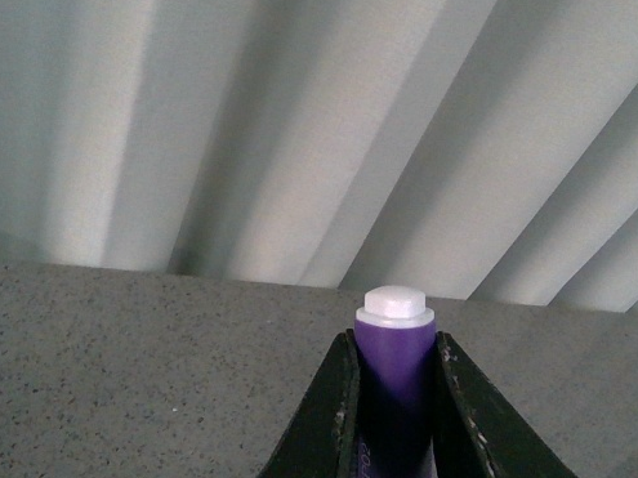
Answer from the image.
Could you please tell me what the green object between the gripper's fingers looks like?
The object between the fingers is actually purple, and it has a rounded shape with a white tip.
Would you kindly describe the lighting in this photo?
The lighting is fairly dim and soft, with gentle shading across the pale folds in the background.
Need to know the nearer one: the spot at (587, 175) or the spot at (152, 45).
spot at (152, 45)
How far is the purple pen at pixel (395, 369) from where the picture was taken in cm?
8.6
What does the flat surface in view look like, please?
A grey, speckled surface
